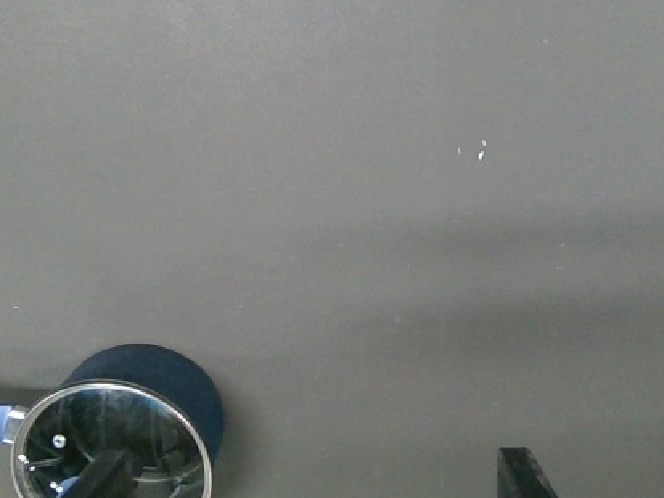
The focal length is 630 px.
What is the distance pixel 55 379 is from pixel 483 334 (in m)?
0.411

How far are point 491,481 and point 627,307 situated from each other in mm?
220

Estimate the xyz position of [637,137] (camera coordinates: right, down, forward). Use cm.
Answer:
(26.1, -9.5, 52.0)

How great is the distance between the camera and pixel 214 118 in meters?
0.532

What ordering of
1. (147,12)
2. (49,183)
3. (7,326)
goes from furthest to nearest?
1. (7,326)
2. (49,183)
3. (147,12)

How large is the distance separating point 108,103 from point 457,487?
0.490 meters

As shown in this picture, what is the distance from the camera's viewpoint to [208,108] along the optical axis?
53.0 centimetres

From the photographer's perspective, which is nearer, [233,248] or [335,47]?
[335,47]

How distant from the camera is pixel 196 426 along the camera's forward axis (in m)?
0.539

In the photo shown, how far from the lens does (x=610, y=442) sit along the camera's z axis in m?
0.601

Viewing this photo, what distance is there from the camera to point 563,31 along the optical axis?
0.499 m

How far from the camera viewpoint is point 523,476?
5.17 inches

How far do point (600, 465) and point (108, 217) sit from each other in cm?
52.9

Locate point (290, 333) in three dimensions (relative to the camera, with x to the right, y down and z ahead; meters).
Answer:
(-0.038, 0.079, 0.584)

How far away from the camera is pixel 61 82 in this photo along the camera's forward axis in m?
0.530

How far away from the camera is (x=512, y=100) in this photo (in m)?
0.516

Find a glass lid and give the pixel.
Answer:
[143,449]

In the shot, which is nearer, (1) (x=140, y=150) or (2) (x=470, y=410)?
(1) (x=140, y=150)
